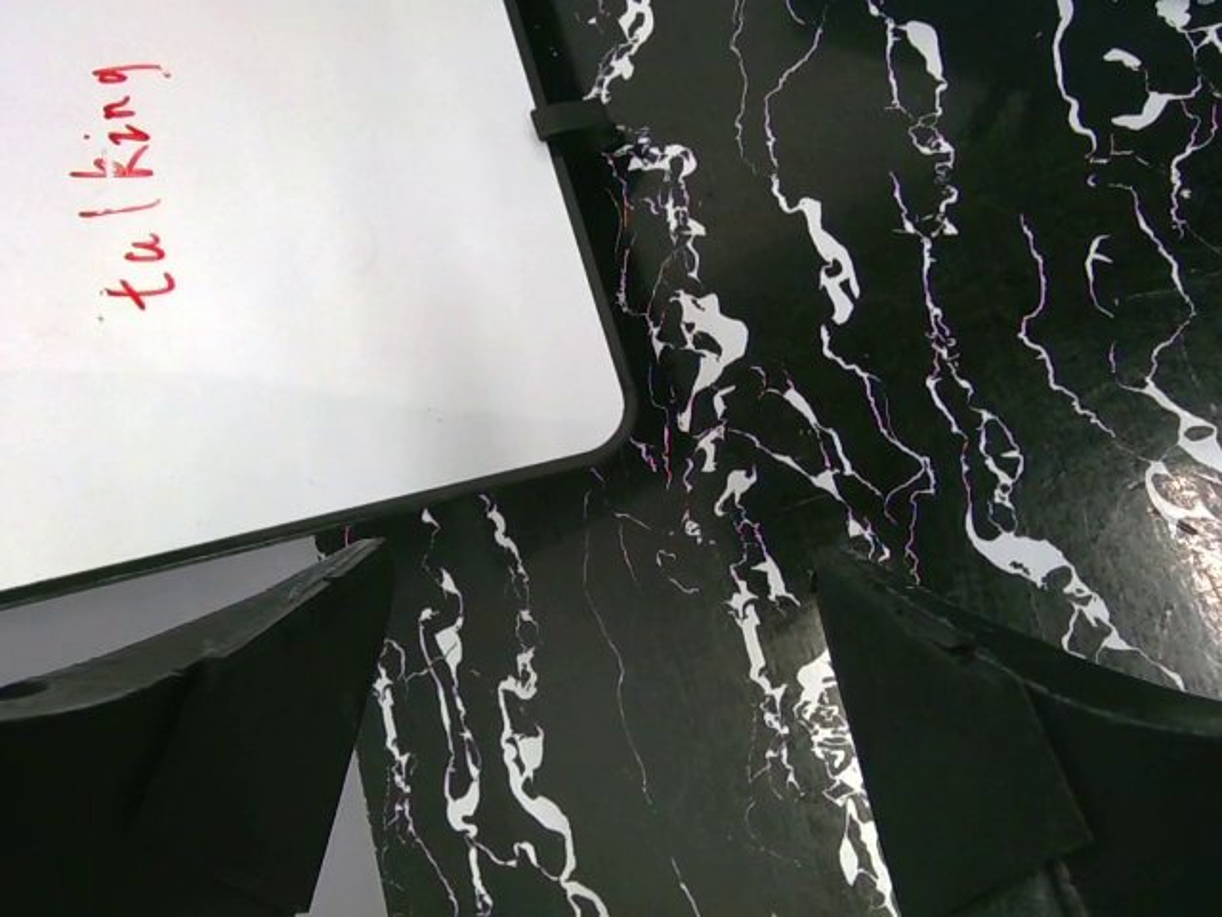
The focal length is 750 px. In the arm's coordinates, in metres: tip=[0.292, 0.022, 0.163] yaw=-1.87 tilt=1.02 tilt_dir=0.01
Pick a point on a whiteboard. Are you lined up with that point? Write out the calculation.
Whiteboard: pixel (375, 333)
Where the gripper would land if lowered straight down: (783, 547)
Error right in the picture ≈ -0.131 m
Error up in the picture ≈ 0.078 m
Picture right, in the arm's axes = (cos(yaw), sin(yaw)) = (cos(-1.87), sin(-1.87)) = (-0.295, -0.956)
Picture up, in the arm's axes = (-sin(yaw), cos(yaw)) = (0.956, -0.295)
Move = error right * picture right + error up * picture up = -0.131 * (-0.295, -0.956) + 0.078 * (0.956, -0.295) = (0.113, 0.102) m
Goal = tip + move = (0.292, 0.022) + (0.113, 0.102) = (0.405, 0.124) m
Distance to move = sqrt(0.113^2 + 0.102^2) = 0.152 m
Lined up (within 0.02 m)? 0.152 >= 0.02, so no
